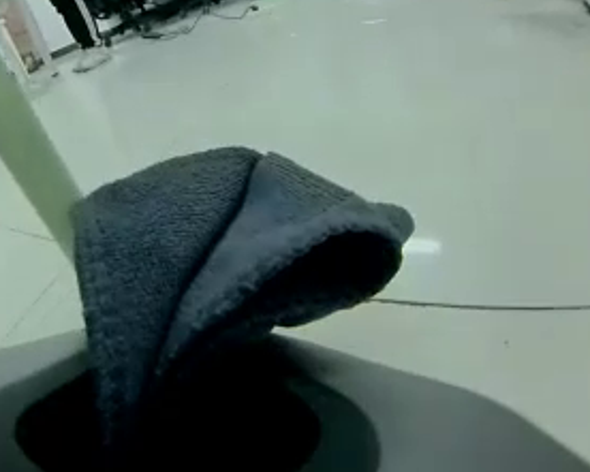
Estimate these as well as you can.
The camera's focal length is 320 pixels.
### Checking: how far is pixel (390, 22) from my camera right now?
Roughly 79.5 centimeters from the viewpoint.

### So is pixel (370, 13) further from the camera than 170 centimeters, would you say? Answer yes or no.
no

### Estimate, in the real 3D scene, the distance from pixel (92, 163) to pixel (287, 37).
It comes to 70.6 centimeters.

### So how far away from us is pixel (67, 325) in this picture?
Pixel (67, 325) sits about 26.1 centimeters away.

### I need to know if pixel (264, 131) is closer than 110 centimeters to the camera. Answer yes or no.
yes

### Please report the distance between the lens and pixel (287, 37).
88.1 centimeters from the camera.

